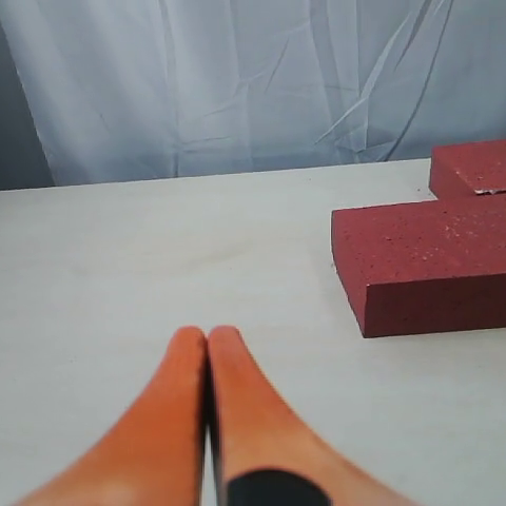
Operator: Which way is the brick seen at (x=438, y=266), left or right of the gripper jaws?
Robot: right
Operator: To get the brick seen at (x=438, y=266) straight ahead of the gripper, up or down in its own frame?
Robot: down
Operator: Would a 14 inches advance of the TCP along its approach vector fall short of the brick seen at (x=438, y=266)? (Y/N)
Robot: N
